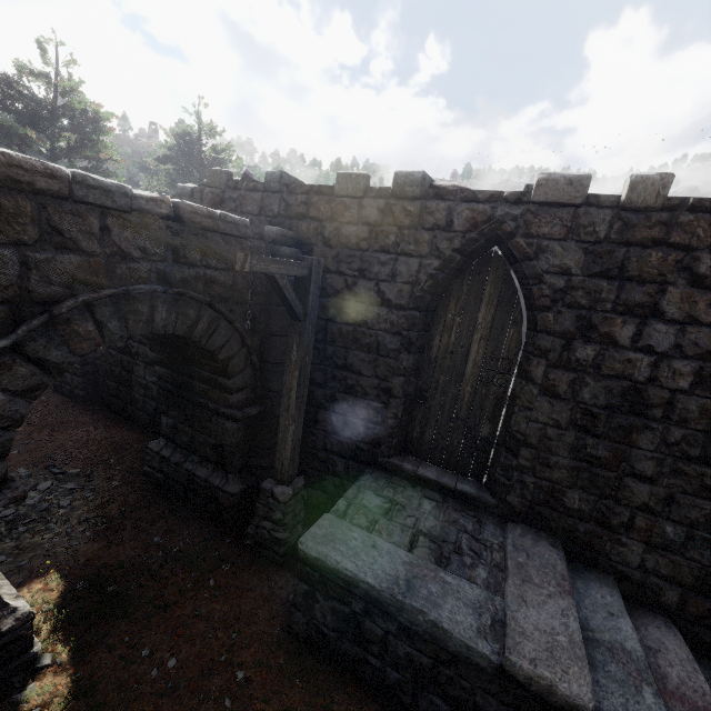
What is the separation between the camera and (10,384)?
3254 millimetres

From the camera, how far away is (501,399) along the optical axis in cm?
559

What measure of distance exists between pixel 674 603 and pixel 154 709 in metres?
6.35

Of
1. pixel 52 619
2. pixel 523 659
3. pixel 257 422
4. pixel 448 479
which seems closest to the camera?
pixel 523 659

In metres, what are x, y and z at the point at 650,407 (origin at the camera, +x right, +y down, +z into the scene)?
(3.76, 0.66, 4.54)

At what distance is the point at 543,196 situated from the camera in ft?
15.0

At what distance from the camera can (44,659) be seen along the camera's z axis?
385 cm

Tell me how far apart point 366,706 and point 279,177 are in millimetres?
7484

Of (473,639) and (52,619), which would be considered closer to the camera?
(473,639)

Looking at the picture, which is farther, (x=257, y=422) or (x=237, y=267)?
(x=257, y=422)

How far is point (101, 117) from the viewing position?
1333 cm

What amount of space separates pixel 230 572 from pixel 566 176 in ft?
23.7

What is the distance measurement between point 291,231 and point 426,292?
8.25 ft

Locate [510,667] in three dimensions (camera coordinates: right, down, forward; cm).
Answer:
(146, 294, 335)

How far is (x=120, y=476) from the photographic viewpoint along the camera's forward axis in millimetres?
7059

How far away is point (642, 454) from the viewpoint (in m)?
4.63

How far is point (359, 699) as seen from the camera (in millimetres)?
4086

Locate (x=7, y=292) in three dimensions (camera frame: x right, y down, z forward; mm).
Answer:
(-3042, -548, 3105)

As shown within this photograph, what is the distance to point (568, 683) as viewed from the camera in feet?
10.4

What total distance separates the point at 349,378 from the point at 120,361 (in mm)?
6317

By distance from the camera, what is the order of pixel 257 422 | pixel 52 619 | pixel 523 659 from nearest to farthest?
pixel 523 659 < pixel 52 619 < pixel 257 422

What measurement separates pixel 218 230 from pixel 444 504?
5291 mm

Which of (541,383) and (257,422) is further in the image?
(257,422)
